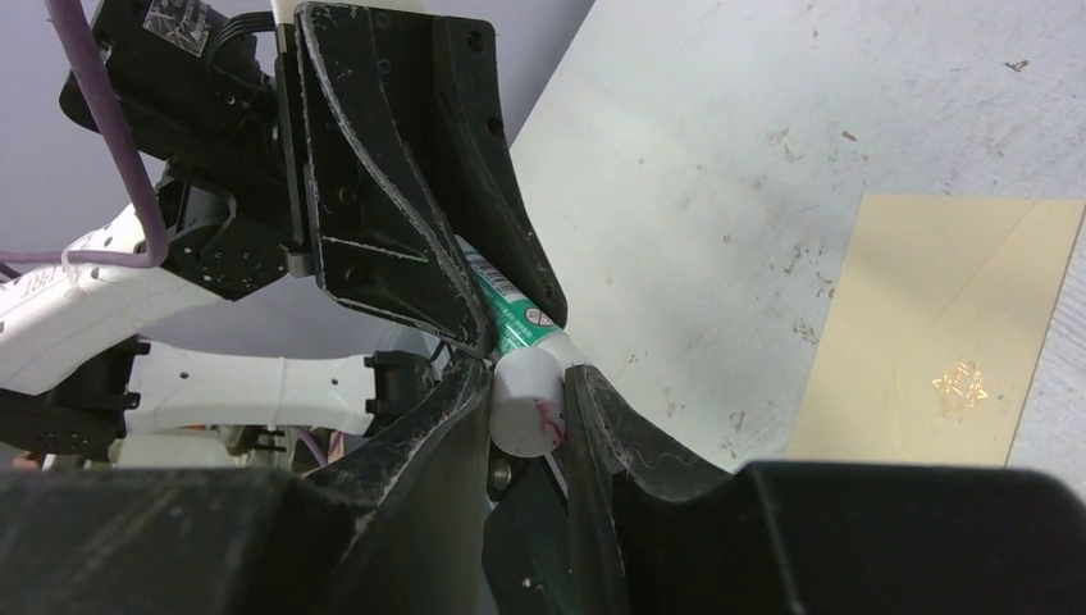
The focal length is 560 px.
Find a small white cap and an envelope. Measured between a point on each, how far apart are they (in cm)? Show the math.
Small white cap: pixel (525, 396), depth ≈ 13.1 cm
Envelope: pixel (956, 262), depth ≈ 32.1 cm
Offset in the image plane ≈ 25.1 cm
Depth offset = 32.1 - 13.1 = 19.0 cm
Distance = √(offset in the image plane² + depth offset²) = √(25.1² + 19.0²) = 31.5 cm
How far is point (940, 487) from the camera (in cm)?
3.2
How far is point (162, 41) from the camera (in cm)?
21.4
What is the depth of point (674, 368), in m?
0.458
